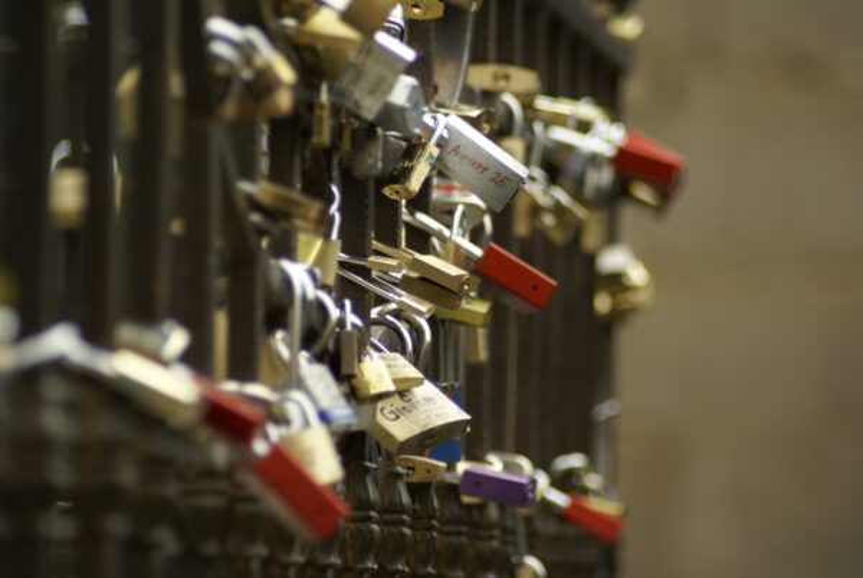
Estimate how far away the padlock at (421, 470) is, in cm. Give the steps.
Opposite edges: (396, 465), (447, 466)
Real size ≈ 2.9 cm
Size in the image = √((447 - 396)² + (466 - 465)²) = 51 px
Focal length ≈ 5400 px
Distance = focal length · real size / size in the image = 5400 · 2.9 / 51 = 307.1 cm
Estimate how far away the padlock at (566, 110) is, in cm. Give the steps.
Opposite edges: (532, 109), (609, 116)
Real size ≈ 4.9 cm
Size in the image = √((609 - 532)² + (116 - 109)²) = 77 px
Distance = focal length · real size / size in the image = 5400 · 4.9 / 77 = 343.6 cm
